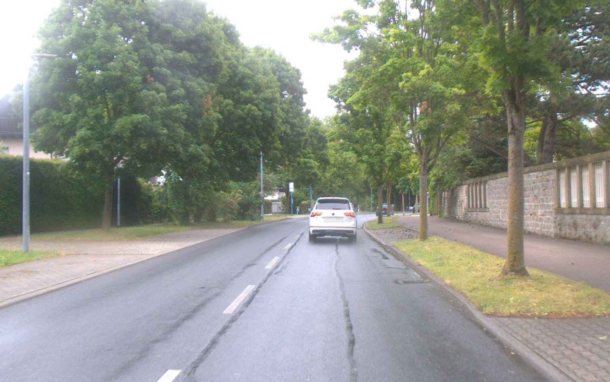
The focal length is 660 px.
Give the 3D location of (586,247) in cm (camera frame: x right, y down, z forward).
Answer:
(780, 150, 1776)

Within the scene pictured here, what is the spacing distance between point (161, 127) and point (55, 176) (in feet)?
26.4

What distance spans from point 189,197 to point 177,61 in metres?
11.8

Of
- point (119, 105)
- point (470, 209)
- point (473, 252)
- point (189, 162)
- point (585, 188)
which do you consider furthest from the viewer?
point (470, 209)

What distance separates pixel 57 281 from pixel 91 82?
12.4 m

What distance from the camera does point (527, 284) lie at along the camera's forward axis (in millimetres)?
9928

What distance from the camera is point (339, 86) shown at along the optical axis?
42.3 meters

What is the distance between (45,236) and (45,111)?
462 cm

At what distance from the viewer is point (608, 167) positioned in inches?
685

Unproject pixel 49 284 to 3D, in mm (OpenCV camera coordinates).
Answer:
(-4496, 1580, 11851)

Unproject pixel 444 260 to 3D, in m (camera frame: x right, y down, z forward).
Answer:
(3.28, 1.56, 15.21)

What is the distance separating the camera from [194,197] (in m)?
35.1

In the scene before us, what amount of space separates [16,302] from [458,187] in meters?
31.3

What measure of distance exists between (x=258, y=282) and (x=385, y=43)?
964 centimetres

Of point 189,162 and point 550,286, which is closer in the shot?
point 550,286

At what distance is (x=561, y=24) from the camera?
34.0 feet

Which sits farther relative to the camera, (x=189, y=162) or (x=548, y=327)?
(x=189, y=162)

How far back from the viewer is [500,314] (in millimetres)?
8648

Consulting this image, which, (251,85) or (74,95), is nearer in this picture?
(74,95)

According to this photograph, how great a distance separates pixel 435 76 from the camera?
21230 millimetres

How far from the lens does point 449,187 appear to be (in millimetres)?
37504

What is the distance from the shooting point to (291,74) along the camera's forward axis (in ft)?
175

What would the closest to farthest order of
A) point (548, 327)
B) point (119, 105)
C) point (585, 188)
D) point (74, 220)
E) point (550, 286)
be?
1. point (548, 327)
2. point (550, 286)
3. point (585, 188)
4. point (119, 105)
5. point (74, 220)
